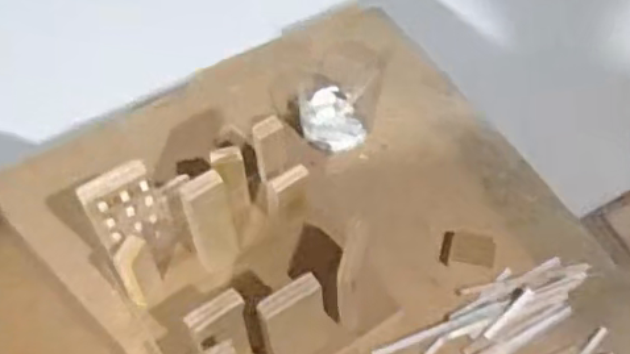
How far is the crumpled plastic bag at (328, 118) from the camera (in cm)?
68.3
